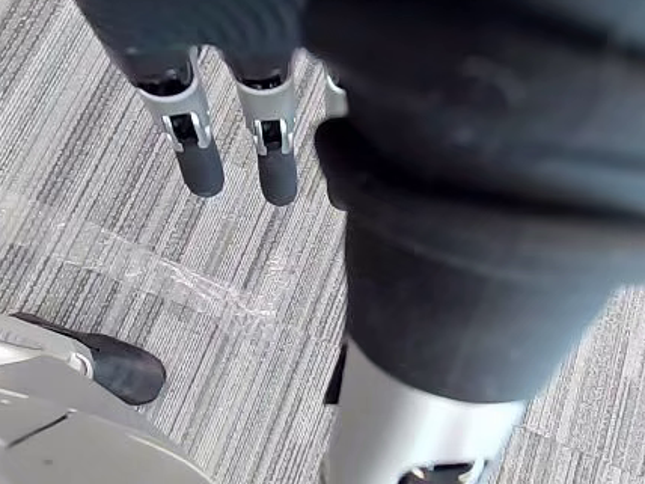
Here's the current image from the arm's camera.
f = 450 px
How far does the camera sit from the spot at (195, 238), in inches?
roughly 23.2 inches
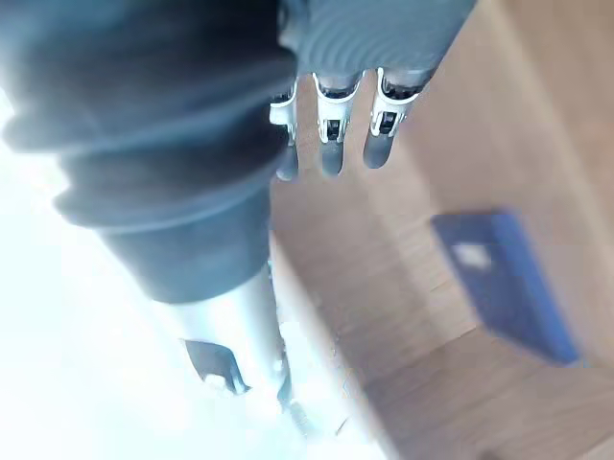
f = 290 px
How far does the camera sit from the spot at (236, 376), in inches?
roughly 5.2 inches
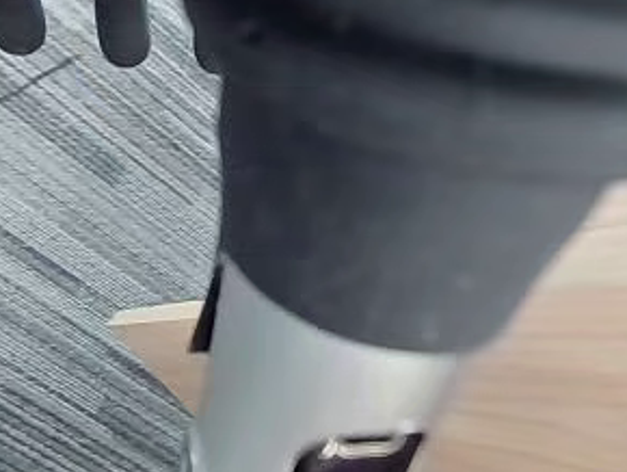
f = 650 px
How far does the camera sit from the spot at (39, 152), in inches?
roughly 24.5 inches
